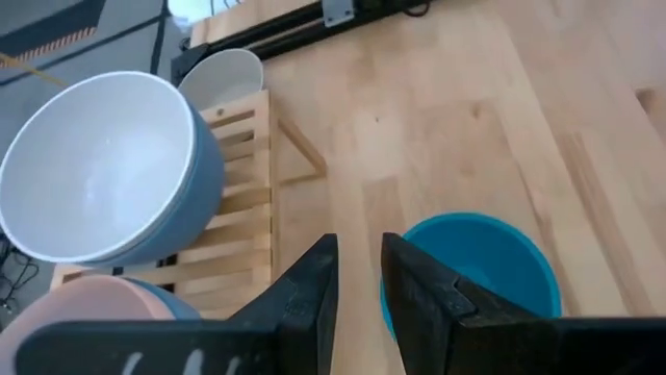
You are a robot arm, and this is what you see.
With respect to the fingers, the light blue bowl at (468, 240) is located on the right.
Judging by the wrist camera, the tool tip reaches alignment with the pink bowl at (96, 297) by moving down.
To be level with the light blue bowl at (468, 240), the gripper must still advance 21.4 centimeters.
Relative to the end effector, the white bowl at (96, 168) falls on the left.
